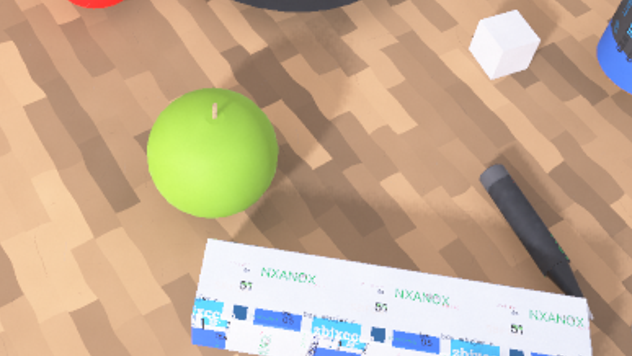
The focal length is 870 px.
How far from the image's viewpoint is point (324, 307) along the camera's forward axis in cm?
43.4

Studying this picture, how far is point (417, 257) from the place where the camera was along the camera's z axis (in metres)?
0.50

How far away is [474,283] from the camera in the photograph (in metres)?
0.45

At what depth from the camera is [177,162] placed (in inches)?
17.63

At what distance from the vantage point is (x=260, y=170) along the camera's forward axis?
459 mm

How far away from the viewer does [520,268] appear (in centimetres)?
50.2

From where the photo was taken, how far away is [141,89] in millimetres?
539

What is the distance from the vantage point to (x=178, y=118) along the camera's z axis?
0.45 meters

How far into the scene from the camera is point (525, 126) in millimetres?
559

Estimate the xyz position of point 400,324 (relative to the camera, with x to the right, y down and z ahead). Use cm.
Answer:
(4.1, 7.0, 43.4)
